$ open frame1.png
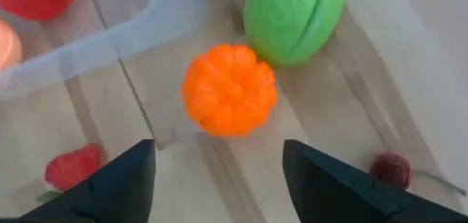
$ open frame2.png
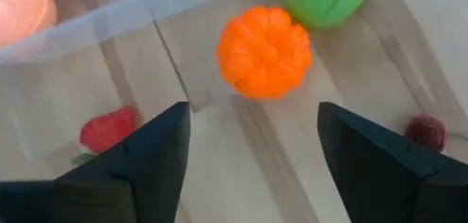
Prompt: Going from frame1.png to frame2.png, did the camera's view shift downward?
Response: yes

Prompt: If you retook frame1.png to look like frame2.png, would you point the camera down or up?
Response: down

